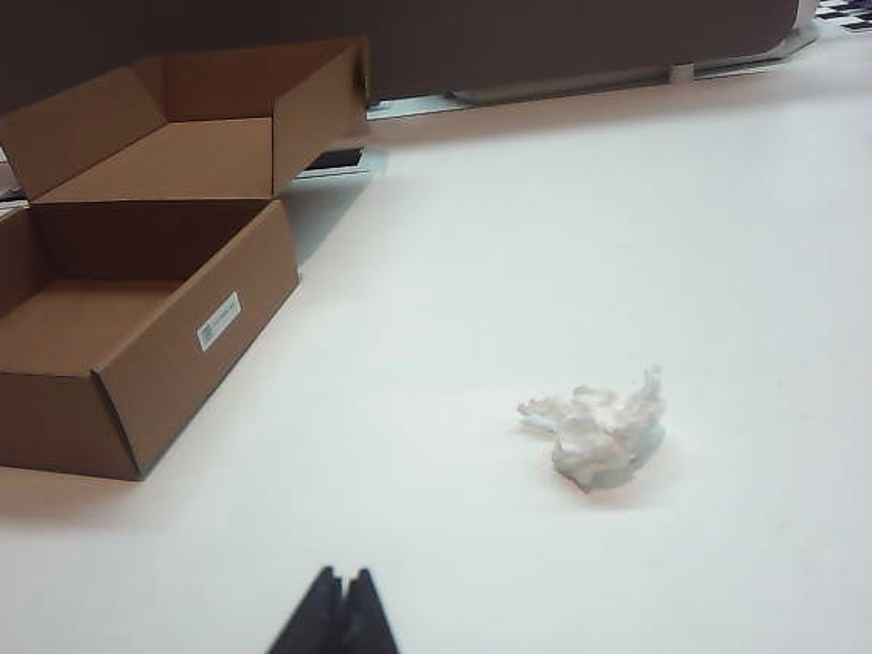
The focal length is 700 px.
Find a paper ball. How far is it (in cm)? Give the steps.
Pixel: (602, 432)
Edges: (588, 386), (613, 470)
Apparent size = √((613 - 588)² + (470 - 386)²) = 88 px
Actual size ≈ 4.0 cm
Distance = focal length × actual size / apparent size = 700 × 4.0 / 88 = 31.8 cm
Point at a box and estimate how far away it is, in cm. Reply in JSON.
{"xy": [111, 309], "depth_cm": 46.9}
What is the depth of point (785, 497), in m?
0.27
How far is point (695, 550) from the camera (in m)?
0.26
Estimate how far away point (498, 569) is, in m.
0.26
